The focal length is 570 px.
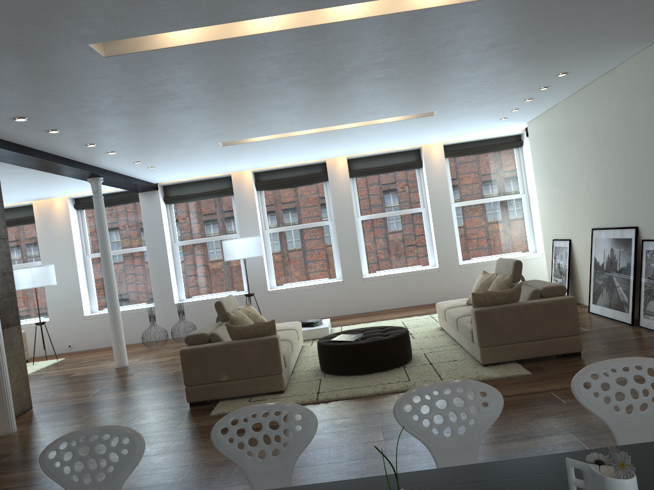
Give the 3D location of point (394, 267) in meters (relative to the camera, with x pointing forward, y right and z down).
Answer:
(11.13, 1.32, 0.45)

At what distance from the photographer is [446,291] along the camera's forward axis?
10.8 m

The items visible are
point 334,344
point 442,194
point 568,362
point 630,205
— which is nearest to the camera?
point 568,362

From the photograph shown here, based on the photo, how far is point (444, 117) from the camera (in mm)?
8119

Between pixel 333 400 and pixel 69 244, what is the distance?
7.82m

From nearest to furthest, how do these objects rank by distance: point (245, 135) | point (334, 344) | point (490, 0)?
point (490, 0)
point (334, 344)
point (245, 135)

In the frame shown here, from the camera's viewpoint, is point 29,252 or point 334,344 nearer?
point 334,344

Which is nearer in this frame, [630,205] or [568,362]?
[568,362]

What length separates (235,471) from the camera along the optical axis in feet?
12.6

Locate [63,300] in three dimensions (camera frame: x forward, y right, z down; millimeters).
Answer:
(11007, -5120, 1086)

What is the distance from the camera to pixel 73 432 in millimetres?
2326

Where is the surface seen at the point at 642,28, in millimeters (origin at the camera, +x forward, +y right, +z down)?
(5186, 2886, -1985)

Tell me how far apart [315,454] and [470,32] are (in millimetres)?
3508

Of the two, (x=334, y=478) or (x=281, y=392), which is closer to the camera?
(x=334, y=478)

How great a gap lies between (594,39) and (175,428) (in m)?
5.26

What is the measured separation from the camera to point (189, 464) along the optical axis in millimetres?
4084

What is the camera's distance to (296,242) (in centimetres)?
1119

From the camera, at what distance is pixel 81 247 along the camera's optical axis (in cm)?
1127

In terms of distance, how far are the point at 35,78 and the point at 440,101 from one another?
460cm

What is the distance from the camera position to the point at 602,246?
7376 millimetres

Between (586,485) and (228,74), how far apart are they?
4.38 m

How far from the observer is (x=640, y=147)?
6.24 metres

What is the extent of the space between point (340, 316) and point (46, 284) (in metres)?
5.30
